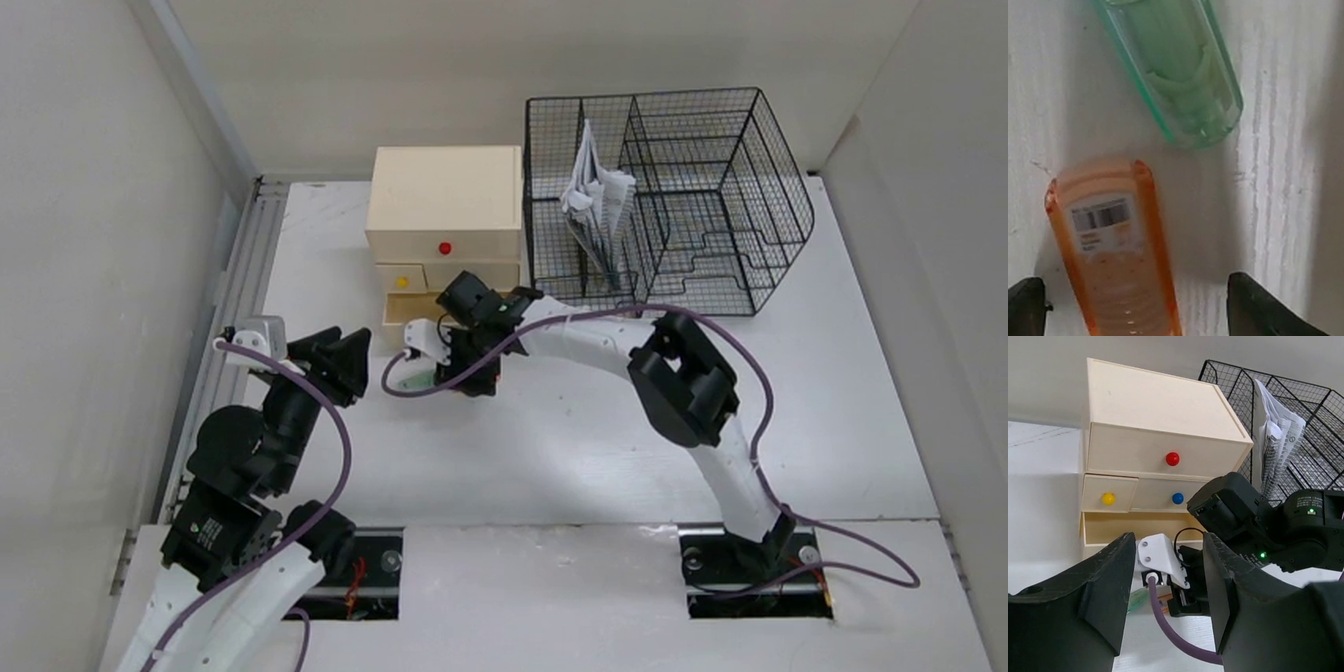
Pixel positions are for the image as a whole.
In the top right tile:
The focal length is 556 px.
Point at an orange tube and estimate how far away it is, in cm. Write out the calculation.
Pixel: (1119, 296)
Edges: (1083, 315), (1173, 285)
Apparent span = √((1173 − 1083)² + (315 − 285)²) = 95 px
Real span ≈ 2.4 cm
Distance = focal length × real span ÷ apparent span = 556 × 2.4 ÷ 95 = 14.0 cm
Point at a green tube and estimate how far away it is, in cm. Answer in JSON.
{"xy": [1151, 14], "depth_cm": 11.8}
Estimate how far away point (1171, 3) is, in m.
0.116
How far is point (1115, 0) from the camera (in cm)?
11.7
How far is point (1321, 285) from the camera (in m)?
0.156
